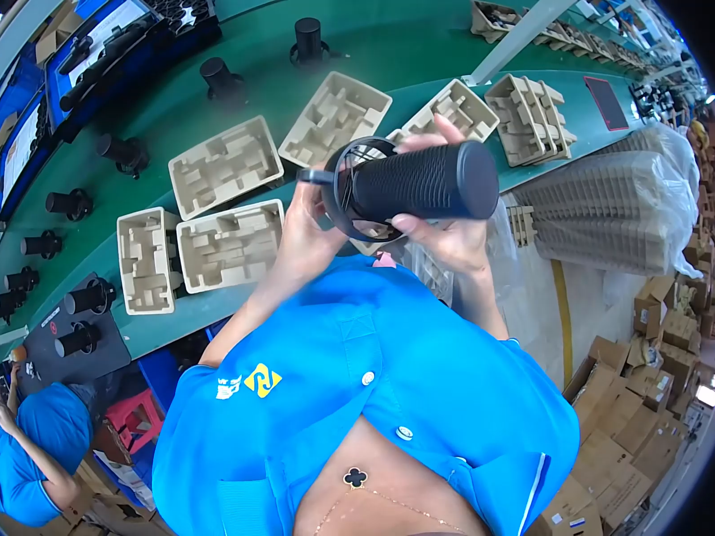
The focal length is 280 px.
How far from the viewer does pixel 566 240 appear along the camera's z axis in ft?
3.881

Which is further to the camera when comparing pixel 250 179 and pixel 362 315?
pixel 250 179

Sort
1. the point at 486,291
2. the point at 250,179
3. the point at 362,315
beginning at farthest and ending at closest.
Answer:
the point at 250,179 > the point at 486,291 > the point at 362,315

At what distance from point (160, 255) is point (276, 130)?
0.458 m

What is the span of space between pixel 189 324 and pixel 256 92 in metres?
0.656

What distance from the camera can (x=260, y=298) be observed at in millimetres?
289

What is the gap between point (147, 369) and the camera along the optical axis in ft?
3.133

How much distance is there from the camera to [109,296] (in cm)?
48.6

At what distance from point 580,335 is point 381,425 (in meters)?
2.292

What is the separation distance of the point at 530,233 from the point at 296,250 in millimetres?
1531

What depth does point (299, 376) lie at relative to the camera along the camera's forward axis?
0.184 meters

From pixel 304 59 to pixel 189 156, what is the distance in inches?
13.95

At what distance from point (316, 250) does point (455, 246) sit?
5.38 inches

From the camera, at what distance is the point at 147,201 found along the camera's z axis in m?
0.524

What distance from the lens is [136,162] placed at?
0.469 meters

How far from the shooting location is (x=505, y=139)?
2.010 ft

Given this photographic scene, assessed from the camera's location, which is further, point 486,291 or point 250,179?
point 250,179

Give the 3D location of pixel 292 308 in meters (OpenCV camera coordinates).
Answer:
(-0.059, 0.037, 0.244)

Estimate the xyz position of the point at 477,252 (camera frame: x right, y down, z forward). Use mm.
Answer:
(108, -14, 229)

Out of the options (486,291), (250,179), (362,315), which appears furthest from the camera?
(250,179)

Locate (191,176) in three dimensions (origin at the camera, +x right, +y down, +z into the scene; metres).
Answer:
(-0.356, -0.202, 0.492)

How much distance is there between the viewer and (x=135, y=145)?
0.454 metres
